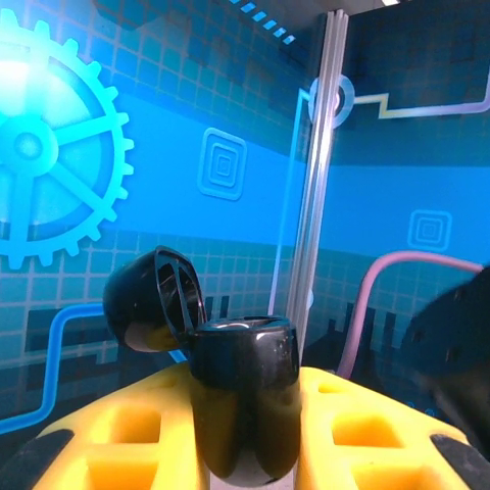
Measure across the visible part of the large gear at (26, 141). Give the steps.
Real size ≈ 26.3 cm
Edge pixels: (26, 29), (26, 256)
Apparent size = 256 − 29 = 227 px
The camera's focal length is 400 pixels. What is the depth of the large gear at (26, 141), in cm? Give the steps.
Distance = focal length × real size ÷ apparent size = 400 × 26.3 ÷ 227 = 46.3 cm
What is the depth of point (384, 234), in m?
0.82
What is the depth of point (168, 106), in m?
0.61
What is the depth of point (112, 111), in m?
0.54
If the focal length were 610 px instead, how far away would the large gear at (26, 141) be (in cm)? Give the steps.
Distance = focal length × real size ÷ apparent size = 610 × 26.3 ÷ 227 = 70.7 cm
